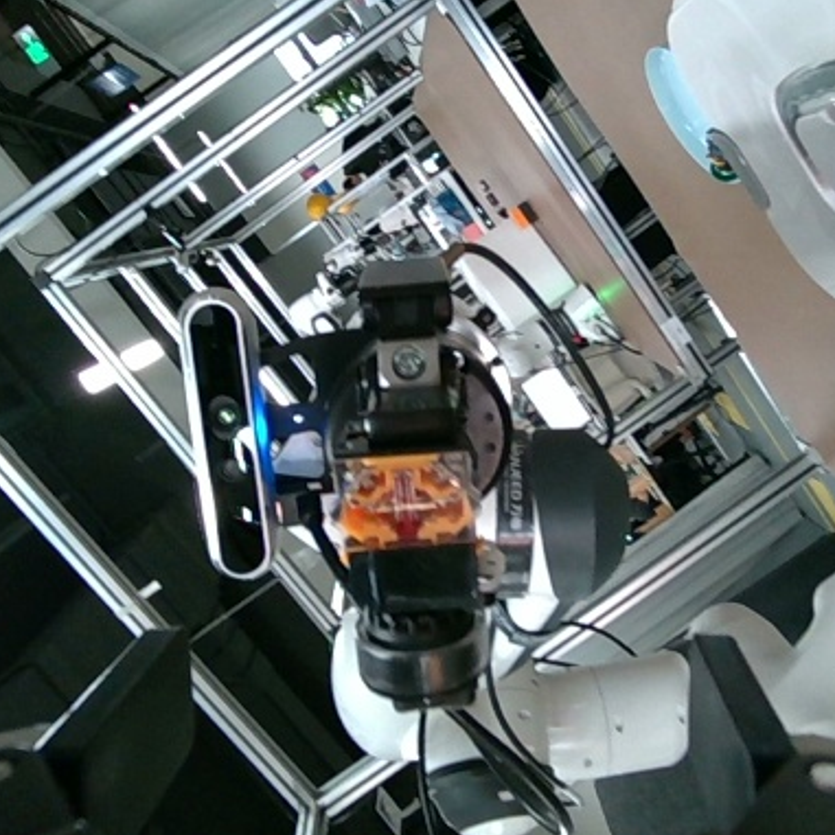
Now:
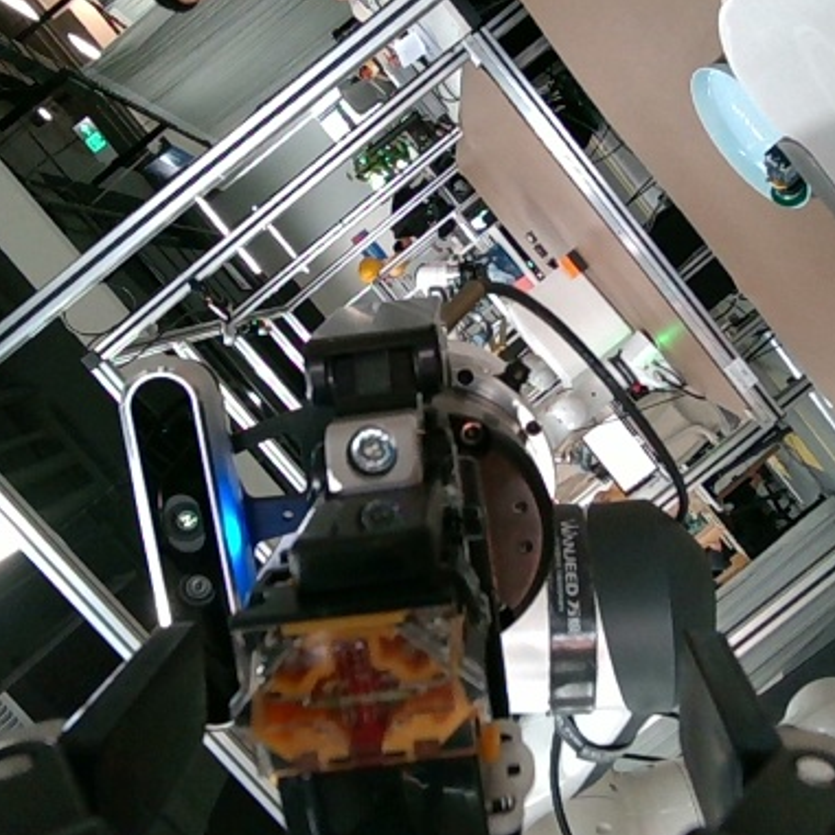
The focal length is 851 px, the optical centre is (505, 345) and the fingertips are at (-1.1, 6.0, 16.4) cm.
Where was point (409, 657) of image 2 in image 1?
[438, 482]
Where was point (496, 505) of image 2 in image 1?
[472, 413]
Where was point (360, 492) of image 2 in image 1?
[401, 387]
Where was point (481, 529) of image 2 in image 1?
[467, 424]
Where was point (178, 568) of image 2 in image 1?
[217, 454]
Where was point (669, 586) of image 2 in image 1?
[594, 496]
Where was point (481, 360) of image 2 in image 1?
[457, 305]
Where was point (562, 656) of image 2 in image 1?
[505, 550]
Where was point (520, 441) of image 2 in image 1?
[488, 369]
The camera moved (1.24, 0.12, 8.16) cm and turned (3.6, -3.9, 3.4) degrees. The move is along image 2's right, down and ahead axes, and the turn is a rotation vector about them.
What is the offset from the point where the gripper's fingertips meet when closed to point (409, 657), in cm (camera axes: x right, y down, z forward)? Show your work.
In image 1: (438, 482)
Lens distortion: small
With the camera's turn undone = (438, 482) rotated by (-3.6, 3.9, -3.4) degrees = (505, 539)
Shift in y = 539 - 657 = -118 px
Pixels from centre = 539 - 345 = 194 px
Depth = (focal length * move down - pixels from centre * move ahead) / shift = (851 * 0.12 - 194 * 8.16) / (-118) = (102.12 - 1583.04) / (-118) = -1480.92 / (-118) = 12.6 cm
Right of the camera = (x - centre x) * depth / focal length = (409 - 505) * 12.6 / 851 = -1.4 cm
Down from the camera = (y - centre y) * depth / focal length = (657 - 345) * 12.6 / 851 = 4.6 cm
Offset = (right, down, depth) - fingertips = (-1.4, 4.6, 12.6) - (-1.1, 6.0, 16.4) = (-0.3, -1.4, -3.8) cm
Is that point where the fingertips would close? no
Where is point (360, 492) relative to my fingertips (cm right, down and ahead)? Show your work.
In image 1: (401, 387)
Lens distortion: small
With the camera's turn undone = (401, 387) rotated by (-3.6, 3.9, -3.4) degrees = (463, 445)
Shift in x = 463 - 360 = 103 px
Pixels from centre = 463 - 505 = -42 px
Depth = (focal length * move right - pixels from centre * move ahead) / shift = (851 * 1.24 - (-42) * 8.16) / 103 = (1055.24 - (-342.72)) / 103 = 1397.96 / 103 = 13.6 cm
Right of the camera = (x - centre x) * depth / focal length = (360 - 505) * 13.6 / 851 = -2.3 cm
Down from the camera = (y - centre y) * depth / focal length = (492 - 345) * 13.6 / 851 = 2.3 cm
Offset = (right, down, depth) - fingertips = (-2.3, 2.3, 13.6) - (-1.1, 6.0, 16.4) = (-1.2, -3.7, -2.8) cm
Is that point where the fingertips would close? no
